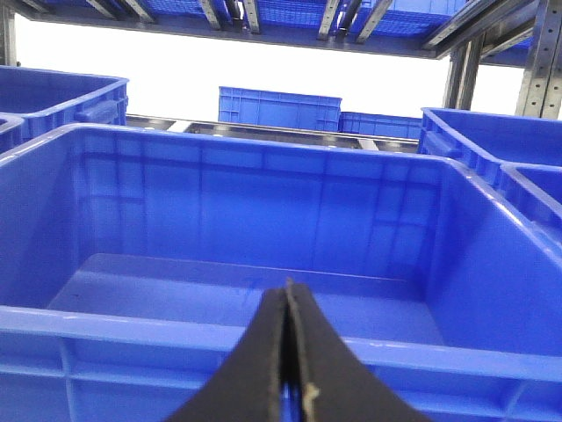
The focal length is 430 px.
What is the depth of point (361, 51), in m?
2.069
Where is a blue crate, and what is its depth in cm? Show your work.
Location: (241, 105)
Endpoints: (220, 103), (339, 115)
Apparent span = √((339 − 220)² + (115 − 103)²) = 120 px
Physical span ≈ 42.1 cm
Distance from the camera = focal length × physical span ÷ apparent span = 430 × 42.1 ÷ 120 = 150.9 cm
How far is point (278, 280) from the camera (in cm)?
51.2
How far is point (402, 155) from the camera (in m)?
0.483
